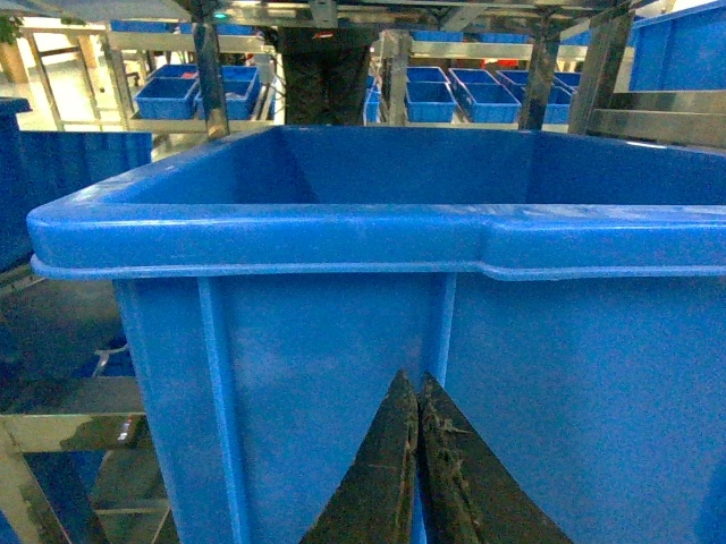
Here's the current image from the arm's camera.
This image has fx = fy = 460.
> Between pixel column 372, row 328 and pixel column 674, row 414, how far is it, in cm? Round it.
12 cm
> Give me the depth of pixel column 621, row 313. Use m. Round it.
0.15 m
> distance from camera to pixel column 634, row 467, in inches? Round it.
7 in
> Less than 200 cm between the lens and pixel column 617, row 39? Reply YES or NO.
YES
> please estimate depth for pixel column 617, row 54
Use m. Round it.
0.85 m
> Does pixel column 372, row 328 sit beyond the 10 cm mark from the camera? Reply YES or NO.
YES
